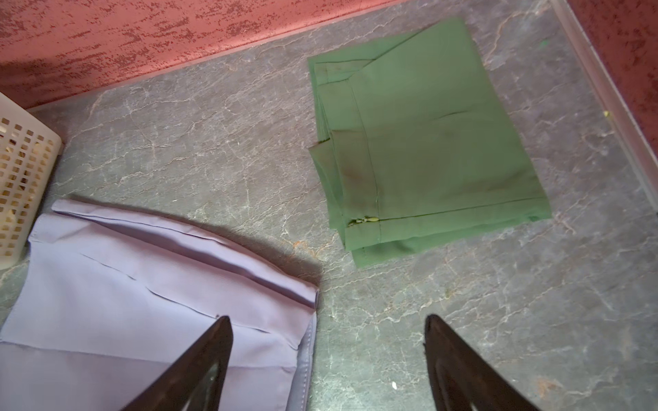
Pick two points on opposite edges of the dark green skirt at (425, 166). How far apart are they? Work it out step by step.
Real size ≈ 24.0 cm
Endpoints: (391, 36), (446, 242)
Apparent size = sqrt((446 - 391)^2 + (242 - 36)^2) = 213 px
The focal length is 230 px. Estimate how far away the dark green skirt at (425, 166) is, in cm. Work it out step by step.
Distance from the camera = focal length * real size / apparent size = 230 * 24.0 / 213 = 25.9 cm
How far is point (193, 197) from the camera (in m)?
0.314
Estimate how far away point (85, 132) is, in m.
0.378
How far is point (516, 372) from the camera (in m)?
0.210
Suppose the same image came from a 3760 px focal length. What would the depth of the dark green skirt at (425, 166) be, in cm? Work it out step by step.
Distance from the camera = focal length * real size / apparent size = 3760 * 24.0 / 213 = 423.7 cm
